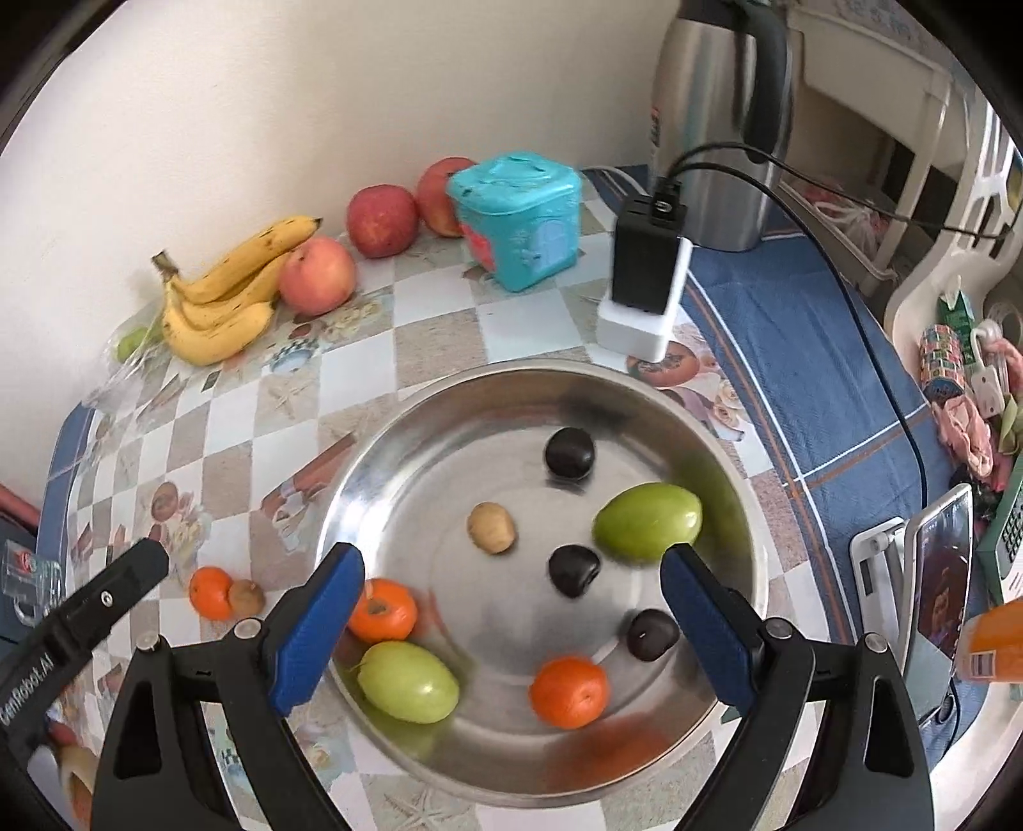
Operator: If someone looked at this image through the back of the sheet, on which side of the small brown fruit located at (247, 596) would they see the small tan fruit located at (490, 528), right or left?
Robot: left
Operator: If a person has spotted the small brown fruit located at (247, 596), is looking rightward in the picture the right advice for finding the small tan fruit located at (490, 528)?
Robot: yes
